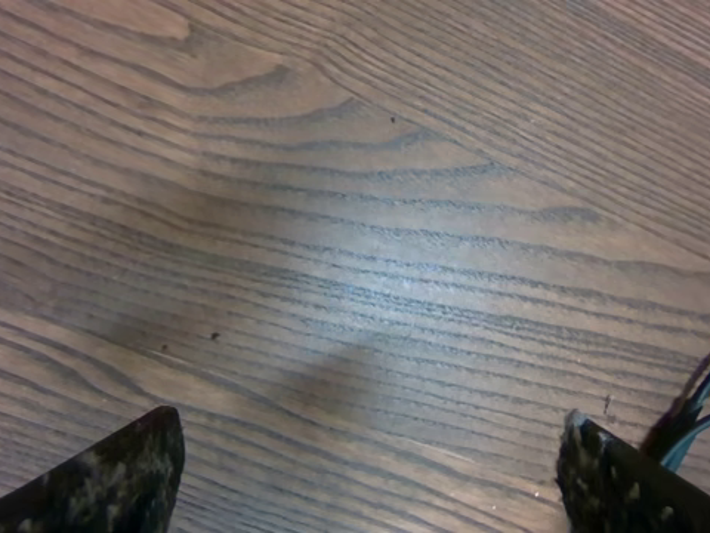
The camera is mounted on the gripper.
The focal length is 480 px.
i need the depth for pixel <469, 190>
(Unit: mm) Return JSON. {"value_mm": 200}
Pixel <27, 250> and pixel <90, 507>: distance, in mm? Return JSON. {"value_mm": 137}
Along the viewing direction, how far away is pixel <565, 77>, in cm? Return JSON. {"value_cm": 21}
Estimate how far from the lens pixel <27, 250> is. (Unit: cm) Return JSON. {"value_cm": 17}
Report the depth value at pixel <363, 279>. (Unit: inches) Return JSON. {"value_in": 8}
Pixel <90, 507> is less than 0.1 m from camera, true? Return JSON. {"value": true}
